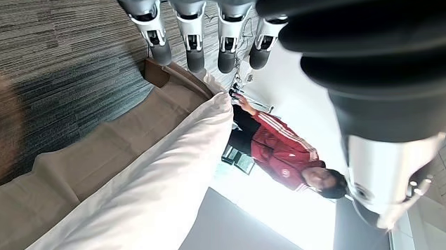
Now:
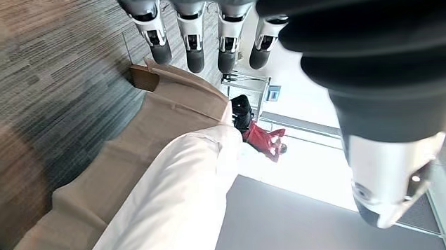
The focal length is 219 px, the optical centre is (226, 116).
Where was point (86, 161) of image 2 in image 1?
[75, 135]
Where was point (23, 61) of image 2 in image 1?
[49, 25]
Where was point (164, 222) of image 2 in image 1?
[136, 215]
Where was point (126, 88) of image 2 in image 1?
[135, 77]
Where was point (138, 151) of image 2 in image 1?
[130, 139]
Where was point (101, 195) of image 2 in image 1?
[82, 172]
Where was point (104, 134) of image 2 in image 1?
[100, 114]
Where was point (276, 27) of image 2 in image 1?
on the gripper
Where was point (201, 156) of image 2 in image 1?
[189, 161]
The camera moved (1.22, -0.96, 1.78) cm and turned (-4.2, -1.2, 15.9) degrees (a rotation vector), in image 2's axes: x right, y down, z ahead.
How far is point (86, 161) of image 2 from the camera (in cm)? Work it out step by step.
Same point in image 1: (75, 135)
Lens distortion: small
Without the rotation = (75, 135) rotated by (4.2, 1.2, -15.9) degrees = (92, 158)
Disparity in x = 92 - 86 = 6 px, too small to triangulate
Depth by eye ≈ 93.8 cm
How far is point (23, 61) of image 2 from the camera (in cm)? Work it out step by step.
Same point in image 1: (49, 25)
Lens distortion: small
Without the rotation = (49, 25) rotated by (4.2, 1.2, -15.9) degrees = (32, 60)
Disparity in x = 32 - 23 = 9 px, too small to triangulate
Depth by eye ≈ 63.8 cm
